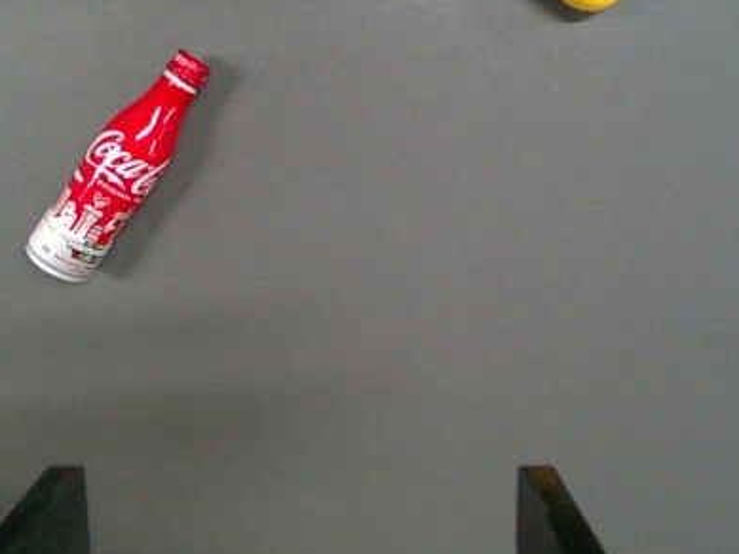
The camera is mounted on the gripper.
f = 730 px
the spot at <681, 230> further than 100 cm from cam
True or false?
False.
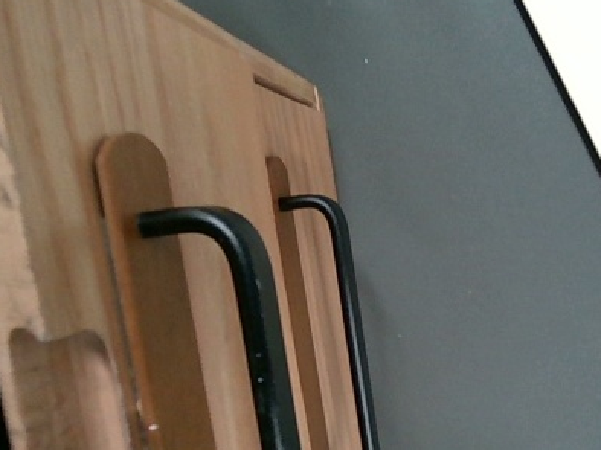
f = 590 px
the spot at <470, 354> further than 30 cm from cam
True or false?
True.
